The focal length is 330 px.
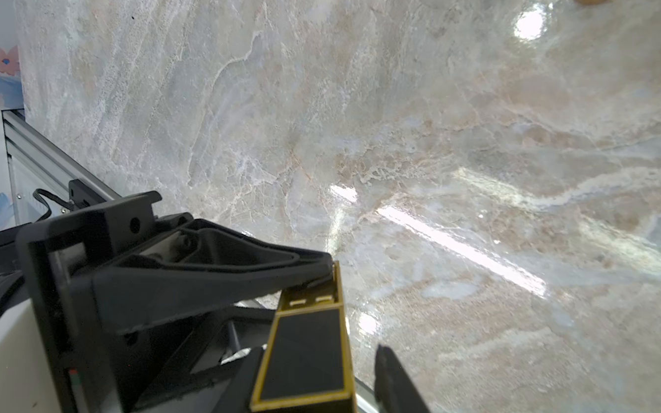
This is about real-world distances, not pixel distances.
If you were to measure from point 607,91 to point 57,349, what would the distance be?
260 millimetres

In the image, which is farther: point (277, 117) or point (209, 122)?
point (209, 122)

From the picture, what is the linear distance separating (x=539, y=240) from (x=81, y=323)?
0.228 metres

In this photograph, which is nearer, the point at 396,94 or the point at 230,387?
the point at 230,387

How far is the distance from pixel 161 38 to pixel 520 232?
0.335 meters

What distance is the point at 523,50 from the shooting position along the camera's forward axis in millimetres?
176

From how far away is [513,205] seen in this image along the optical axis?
0.204 metres

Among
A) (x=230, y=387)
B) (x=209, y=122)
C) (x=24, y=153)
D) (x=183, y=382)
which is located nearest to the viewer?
(x=230, y=387)

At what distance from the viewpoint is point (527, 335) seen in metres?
0.226

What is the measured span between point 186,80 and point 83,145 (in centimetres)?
22.7

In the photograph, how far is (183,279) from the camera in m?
0.118

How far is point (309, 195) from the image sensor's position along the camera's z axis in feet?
0.898

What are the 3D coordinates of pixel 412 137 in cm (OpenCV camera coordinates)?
(5.4, -4.4, 21.9)

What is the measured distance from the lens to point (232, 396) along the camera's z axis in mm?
69

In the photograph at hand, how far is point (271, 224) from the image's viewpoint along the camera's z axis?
30.4 cm

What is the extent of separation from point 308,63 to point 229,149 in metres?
0.112

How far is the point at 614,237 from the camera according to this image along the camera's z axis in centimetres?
18.5

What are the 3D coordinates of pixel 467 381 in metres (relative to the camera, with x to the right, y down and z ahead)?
(0.101, 0.119, 0.259)

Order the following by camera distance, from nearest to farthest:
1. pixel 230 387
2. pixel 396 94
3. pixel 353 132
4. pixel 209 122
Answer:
pixel 230 387 → pixel 396 94 → pixel 353 132 → pixel 209 122

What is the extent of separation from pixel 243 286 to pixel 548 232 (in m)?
0.178

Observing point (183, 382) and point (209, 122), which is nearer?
point (183, 382)

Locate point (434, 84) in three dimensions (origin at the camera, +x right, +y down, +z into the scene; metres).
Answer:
(0.065, -0.071, 0.202)

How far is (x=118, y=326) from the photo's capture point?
11.6cm
